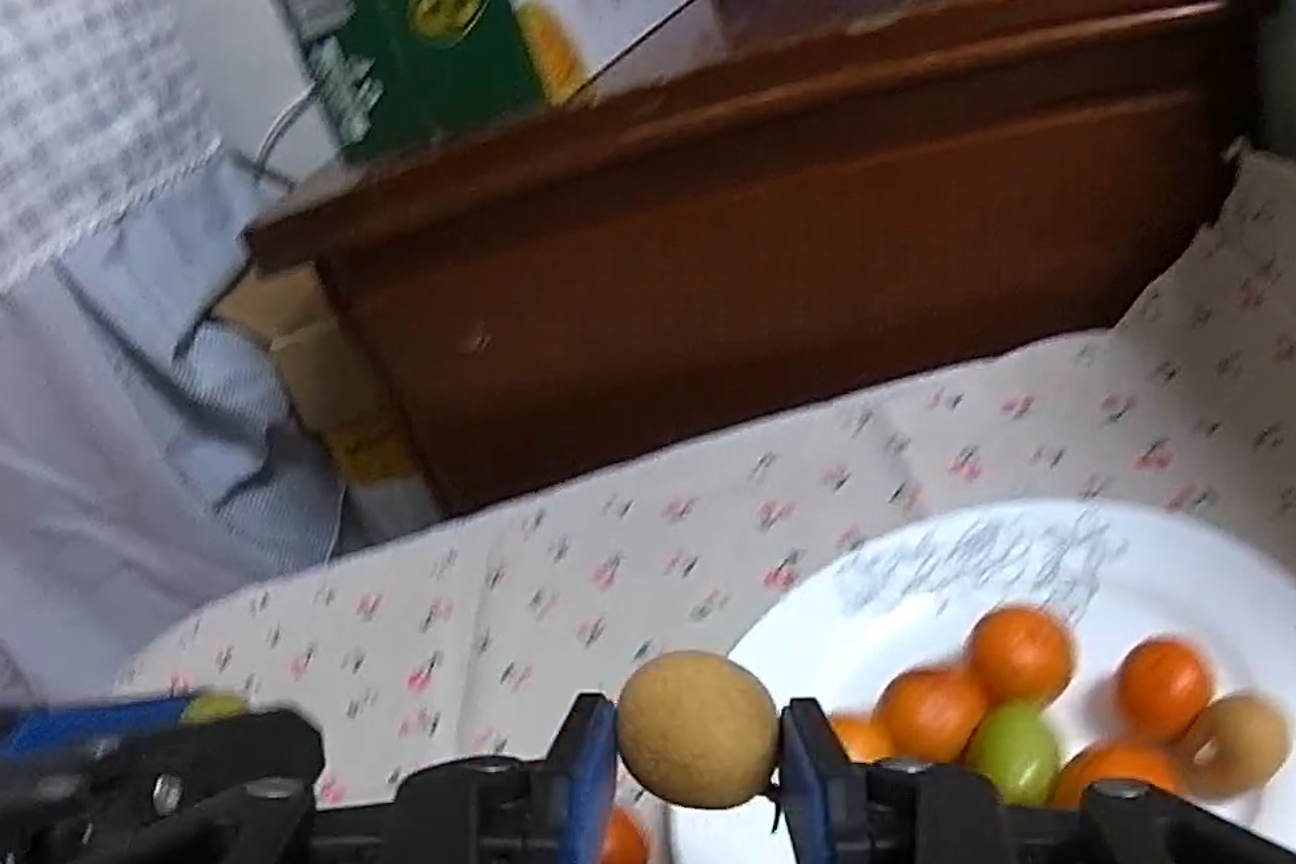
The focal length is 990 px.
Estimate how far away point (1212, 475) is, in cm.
34.4
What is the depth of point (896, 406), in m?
0.44
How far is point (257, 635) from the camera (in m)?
0.46
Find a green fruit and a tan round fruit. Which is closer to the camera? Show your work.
Green fruit: pixel (1019, 751), depth ~ 24.7 cm
Tan round fruit: pixel (700, 731), depth ~ 14.1 cm
Comparison: 14.1 < 24.7
Closer to the camera: tan round fruit
